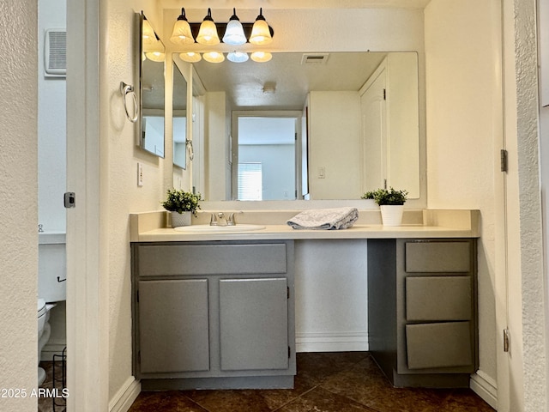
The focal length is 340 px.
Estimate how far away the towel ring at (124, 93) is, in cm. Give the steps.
Edge pixels: (126, 83), (134, 123)
True span ≈ 19.1 cm
Span in the image = √((134 − 126)² + (123 − 83)²) = 41 px
Depth = focal length × true span / span in the image = 340 × 19.1 / 41 = 158.4 cm
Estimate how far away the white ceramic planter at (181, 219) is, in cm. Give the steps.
Edge pixels: (170, 219), (191, 219)
True span ≈ 12.7 cm
Span in the image = 191 − 170 = 21 px
Depth = focal length × true span / span in the image = 340 × 12.7 / 21 = 205.6 cm
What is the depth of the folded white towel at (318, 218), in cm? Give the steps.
Edge pixels: (286, 222), (358, 217)
True span ≈ 39.4 cm
Span in the image = √((358 − 286)² + (222 − 217)²) = 72 px
Depth = focal length × true span / span in the image = 340 × 39.4 / 72 = 186.1 cm
